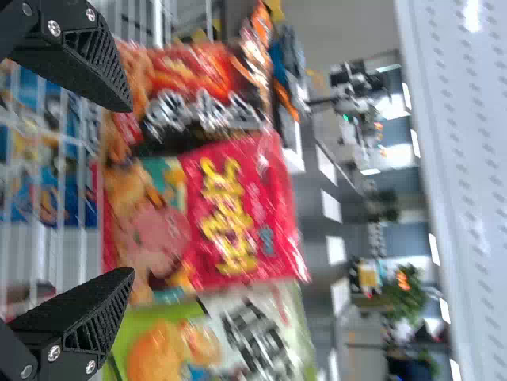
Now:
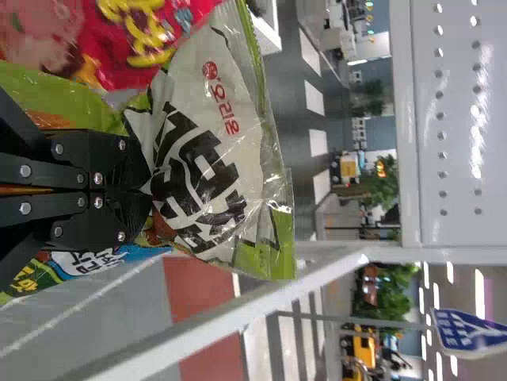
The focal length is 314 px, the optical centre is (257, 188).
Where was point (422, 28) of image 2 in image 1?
[466, 264]
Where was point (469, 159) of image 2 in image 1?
out of view
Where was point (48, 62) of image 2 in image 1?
[155, 268]
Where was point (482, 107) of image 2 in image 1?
out of view
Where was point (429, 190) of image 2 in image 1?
out of view
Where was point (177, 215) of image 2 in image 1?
out of view
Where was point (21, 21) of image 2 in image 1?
[141, 237]
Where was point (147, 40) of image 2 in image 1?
[236, 252]
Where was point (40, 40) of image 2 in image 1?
[152, 252]
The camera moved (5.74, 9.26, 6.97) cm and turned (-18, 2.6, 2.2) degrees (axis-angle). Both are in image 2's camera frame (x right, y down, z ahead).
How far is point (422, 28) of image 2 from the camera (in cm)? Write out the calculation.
In image 1: (466, 264)
Lens distortion: small
With the camera's turn undone = (466, 264) rotated by (18, -2.6, -2.2) degrees = (443, 156)
Disparity in y = 156 - 28 = 128 px
Pixels from centre = 156 - 188 = -32 px
Depth = (focal length × move down - pixels from centre × move ahead) / disparity = (314 × 9.26 - (-32) × 6.97) / 128 = (2907.64 - (-223.04)) / 128 = 3130.68 / 128 = 24.5 cm
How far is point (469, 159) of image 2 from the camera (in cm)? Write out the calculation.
In image 1: out of view, so can't triangulate
Depth by eye ≈ 24.4 cm
